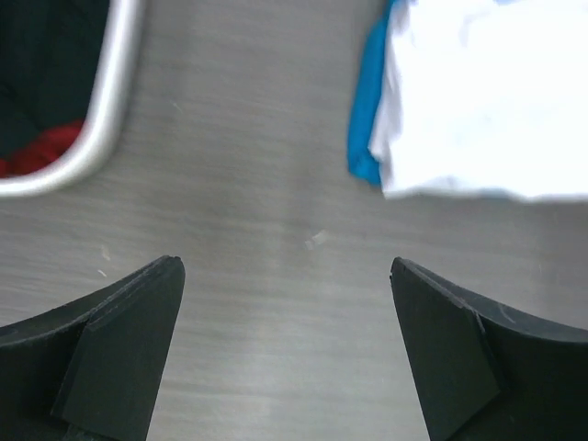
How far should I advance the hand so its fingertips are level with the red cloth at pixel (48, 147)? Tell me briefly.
Approximately 14 cm.

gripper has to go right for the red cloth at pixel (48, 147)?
No

